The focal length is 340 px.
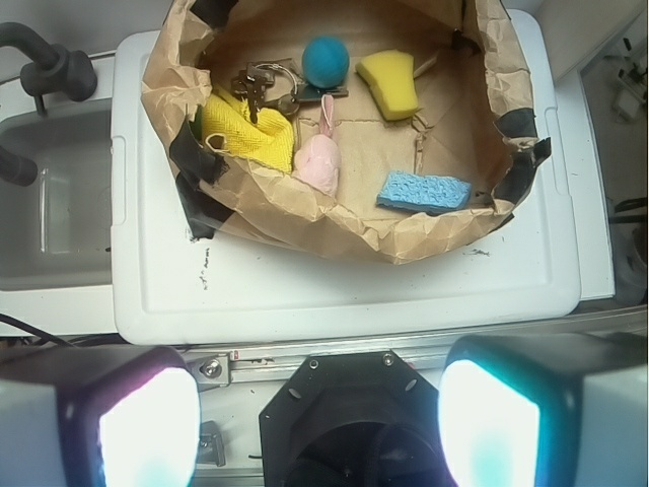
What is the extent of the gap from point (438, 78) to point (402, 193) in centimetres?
12.5

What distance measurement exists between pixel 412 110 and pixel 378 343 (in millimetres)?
214

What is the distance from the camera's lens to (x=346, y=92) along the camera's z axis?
311 mm

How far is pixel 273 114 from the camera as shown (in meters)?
0.294

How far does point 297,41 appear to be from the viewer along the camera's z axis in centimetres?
32.0

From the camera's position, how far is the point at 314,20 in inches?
12.24

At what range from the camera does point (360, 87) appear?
31.6 centimetres

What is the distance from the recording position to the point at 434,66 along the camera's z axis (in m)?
0.309

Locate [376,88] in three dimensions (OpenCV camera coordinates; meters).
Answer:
(0.063, -0.146, 0.302)

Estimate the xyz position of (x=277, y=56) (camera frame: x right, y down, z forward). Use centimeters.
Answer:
(-3.0, -18.9, 32.2)

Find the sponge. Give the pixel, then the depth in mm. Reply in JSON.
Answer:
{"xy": [425, 190], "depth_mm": 277}

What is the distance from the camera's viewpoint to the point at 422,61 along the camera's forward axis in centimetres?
31.2

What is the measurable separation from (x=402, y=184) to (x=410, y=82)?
0.097 m

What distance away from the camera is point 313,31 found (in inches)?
12.44

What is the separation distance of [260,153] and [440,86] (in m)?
0.182
